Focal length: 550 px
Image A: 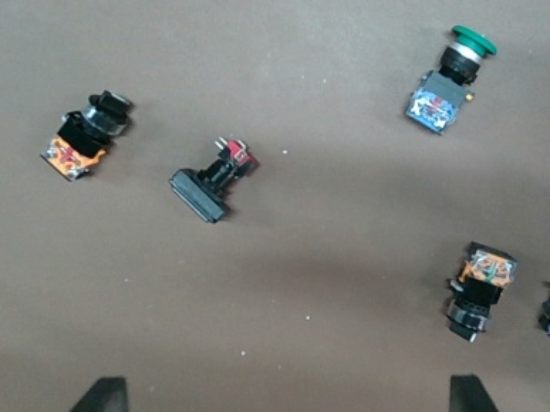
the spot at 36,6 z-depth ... 46.4 cm
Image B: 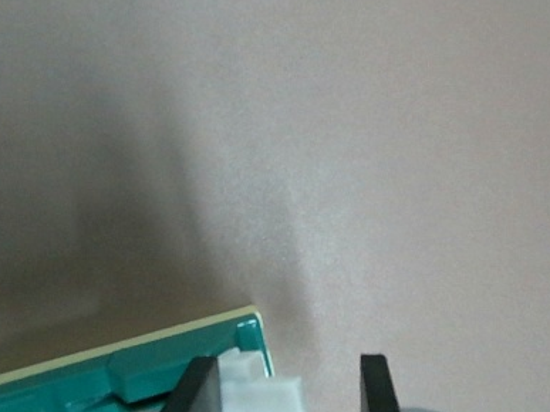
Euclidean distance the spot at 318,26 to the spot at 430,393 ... 16.4 cm
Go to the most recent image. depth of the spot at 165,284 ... 21.8 cm
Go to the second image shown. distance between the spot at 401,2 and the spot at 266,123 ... 8.0 cm
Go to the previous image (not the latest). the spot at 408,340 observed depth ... 47.0 cm
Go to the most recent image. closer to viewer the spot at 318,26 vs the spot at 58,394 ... the spot at 58,394
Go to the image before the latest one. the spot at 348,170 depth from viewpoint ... 45.0 cm
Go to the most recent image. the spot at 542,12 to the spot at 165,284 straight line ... 20.7 cm
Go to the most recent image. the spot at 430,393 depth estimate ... 23.5 cm
